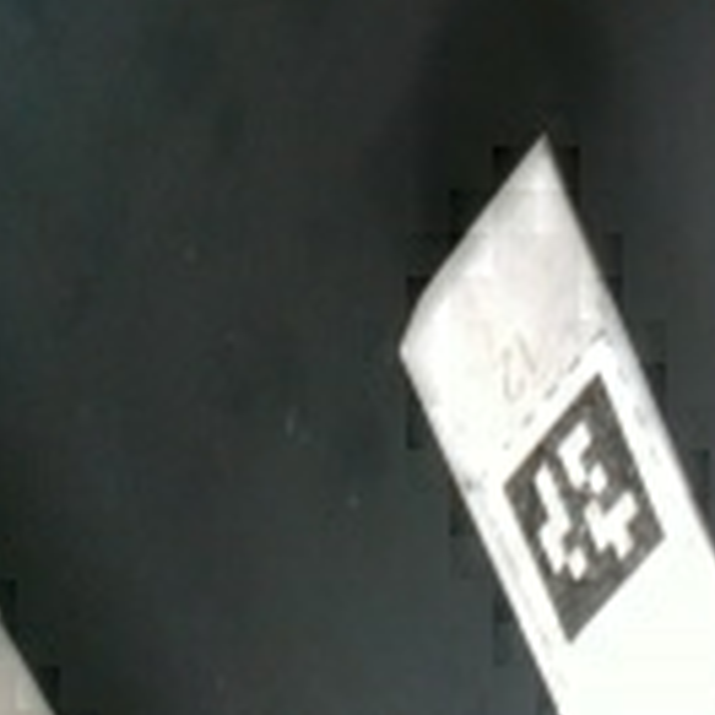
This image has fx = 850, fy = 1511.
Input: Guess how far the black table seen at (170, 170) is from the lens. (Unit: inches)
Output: Roughly 6.9 inches
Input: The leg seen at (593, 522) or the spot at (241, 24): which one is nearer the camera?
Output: The leg seen at (593, 522)
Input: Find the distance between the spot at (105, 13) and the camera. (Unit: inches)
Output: Roughly 6.9 inches
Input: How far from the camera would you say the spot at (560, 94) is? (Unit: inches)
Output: Roughly 6.3 inches
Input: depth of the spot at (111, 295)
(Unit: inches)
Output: Roughly 7.1 inches
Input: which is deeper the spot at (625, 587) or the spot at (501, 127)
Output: The spot at (501, 127)
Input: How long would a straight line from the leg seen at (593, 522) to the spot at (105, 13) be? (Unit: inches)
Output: Roughly 4.2 inches
